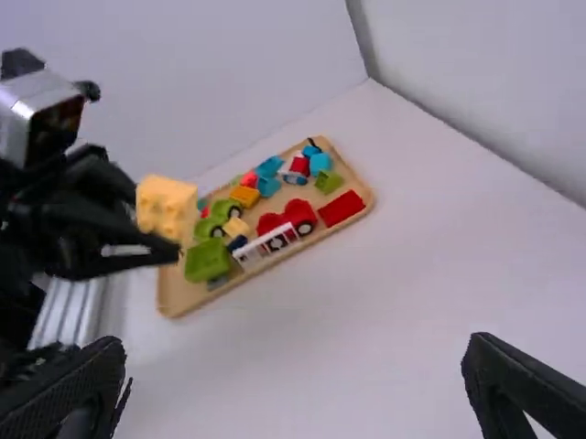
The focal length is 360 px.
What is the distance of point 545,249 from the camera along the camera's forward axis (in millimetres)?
391

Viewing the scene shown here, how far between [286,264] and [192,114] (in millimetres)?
427

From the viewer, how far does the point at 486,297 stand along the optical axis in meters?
0.381

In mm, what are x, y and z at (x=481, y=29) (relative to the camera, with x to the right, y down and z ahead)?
(238, -248, 453)

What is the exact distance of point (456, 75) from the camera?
0.551 meters

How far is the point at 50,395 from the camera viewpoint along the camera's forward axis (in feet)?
0.222

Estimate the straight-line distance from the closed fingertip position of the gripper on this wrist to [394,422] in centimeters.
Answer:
30.0

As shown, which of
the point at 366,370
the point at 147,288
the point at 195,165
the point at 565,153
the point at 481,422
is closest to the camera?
the point at 481,422

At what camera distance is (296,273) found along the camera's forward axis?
51.4 cm

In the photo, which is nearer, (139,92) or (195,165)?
(139,92)

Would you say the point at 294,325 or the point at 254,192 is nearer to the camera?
the point at 294,325

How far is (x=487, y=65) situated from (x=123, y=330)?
2.195ft

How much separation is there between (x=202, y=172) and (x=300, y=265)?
435 millimetres

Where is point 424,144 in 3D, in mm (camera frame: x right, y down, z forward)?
(216, -132, 593)

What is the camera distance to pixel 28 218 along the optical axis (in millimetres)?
210

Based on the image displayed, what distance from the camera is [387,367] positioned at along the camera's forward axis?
37.3cm

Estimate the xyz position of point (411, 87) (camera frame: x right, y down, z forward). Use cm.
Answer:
(23.3, -27.2, 71.1)

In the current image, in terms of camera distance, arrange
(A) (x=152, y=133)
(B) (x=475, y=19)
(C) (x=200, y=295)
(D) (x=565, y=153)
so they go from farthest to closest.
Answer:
(A) (x=152, y=133), (C) (x=200, y=295), (B) (x=475, y=19), (D) (x=565, y=153)

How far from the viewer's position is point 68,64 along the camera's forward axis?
0.651 metres

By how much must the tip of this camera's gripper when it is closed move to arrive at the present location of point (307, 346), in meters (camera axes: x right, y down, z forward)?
(0.015, 0.111, 0.333)

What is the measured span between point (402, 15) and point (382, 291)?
1.569 feet

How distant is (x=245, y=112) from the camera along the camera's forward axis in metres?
0.795

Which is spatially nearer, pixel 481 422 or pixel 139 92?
pixel 481 422

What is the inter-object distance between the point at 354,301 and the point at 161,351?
0.950ft

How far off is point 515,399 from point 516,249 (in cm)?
38.9

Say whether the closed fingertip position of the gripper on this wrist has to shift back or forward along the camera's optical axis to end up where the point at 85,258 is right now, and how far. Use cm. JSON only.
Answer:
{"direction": "forward", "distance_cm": 14.5}

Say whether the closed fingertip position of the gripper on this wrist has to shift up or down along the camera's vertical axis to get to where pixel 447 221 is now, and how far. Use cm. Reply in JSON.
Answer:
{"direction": "up", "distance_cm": 3.7}
